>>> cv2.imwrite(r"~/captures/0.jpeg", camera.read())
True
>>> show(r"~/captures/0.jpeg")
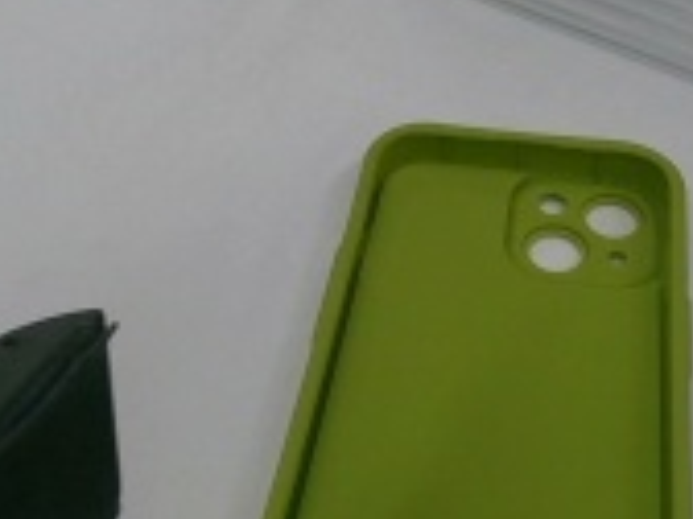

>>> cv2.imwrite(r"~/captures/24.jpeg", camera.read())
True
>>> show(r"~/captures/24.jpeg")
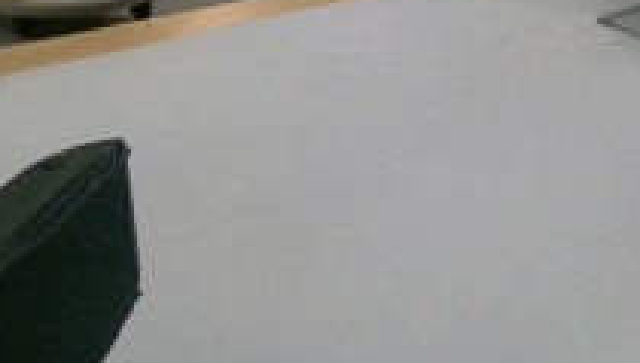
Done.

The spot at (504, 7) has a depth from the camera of 47cm.
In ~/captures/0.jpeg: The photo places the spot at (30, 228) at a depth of 23cm.
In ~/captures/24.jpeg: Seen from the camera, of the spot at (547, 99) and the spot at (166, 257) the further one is the spot at (547, 99).
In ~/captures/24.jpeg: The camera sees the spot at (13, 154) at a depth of 31cm.
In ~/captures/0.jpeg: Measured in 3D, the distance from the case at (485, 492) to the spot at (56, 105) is 17cm.
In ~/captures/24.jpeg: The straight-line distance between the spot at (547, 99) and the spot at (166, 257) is 22cm.
